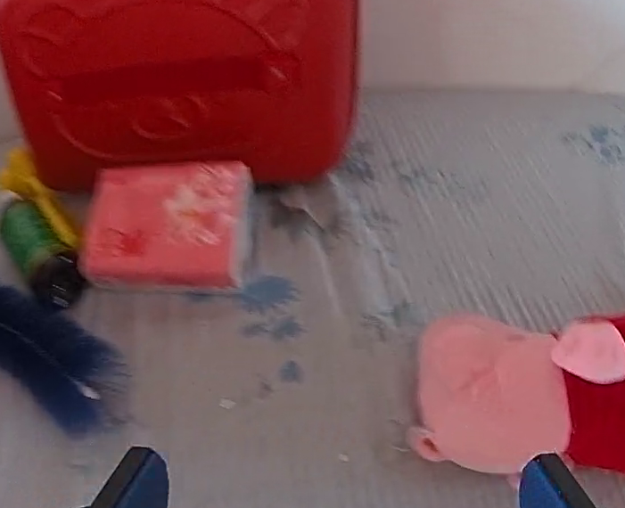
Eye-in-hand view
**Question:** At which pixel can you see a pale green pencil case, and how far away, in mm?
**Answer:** I can't answer that: there isn't a pale green pencil case in the photo.

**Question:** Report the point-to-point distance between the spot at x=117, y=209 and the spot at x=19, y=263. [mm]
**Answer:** Approx. 101 millimeters

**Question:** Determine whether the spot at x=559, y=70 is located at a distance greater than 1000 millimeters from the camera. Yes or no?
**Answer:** No

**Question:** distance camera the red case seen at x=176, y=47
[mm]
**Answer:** Approx. 381 millimeters

